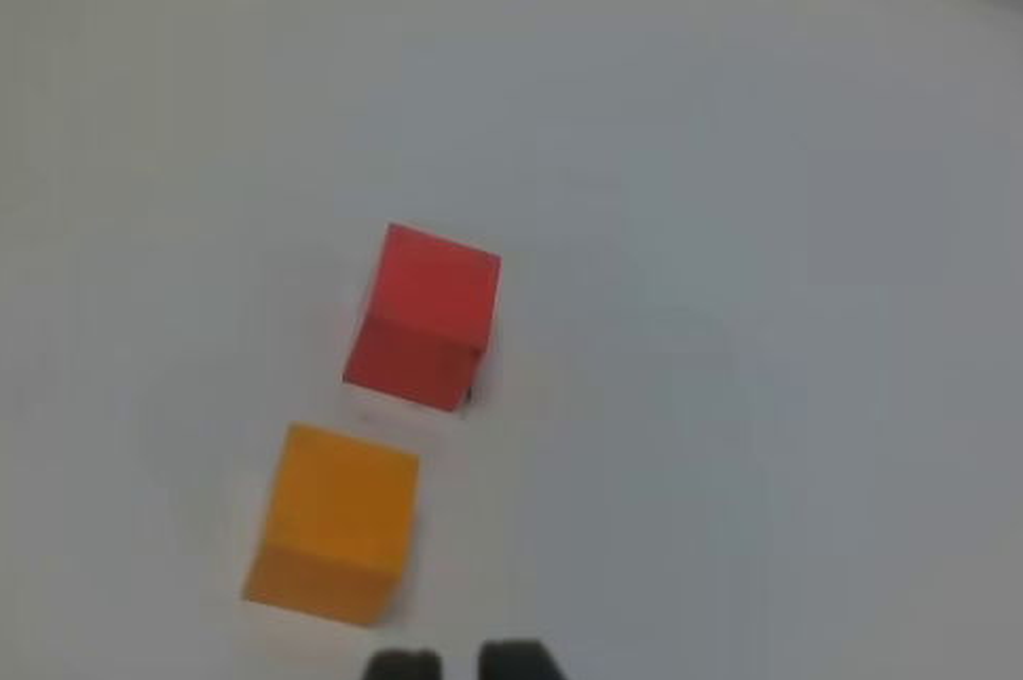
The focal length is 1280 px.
Looking through the camera, the red block at column 423, row 338 is about 15.9 in away.
From the lens, the small orange matte cube at column 343, row 503 is about 14.0 in away.
The width across the red block at column 423, row 338 works out to 1.6 in.
For the small orange matte cube at column 343, row 503, the width is 1.6 in.
The red block at column 423, row 338 lies at a distance from the small orange matte cube at column 343, row 503 of about 2.8 in.
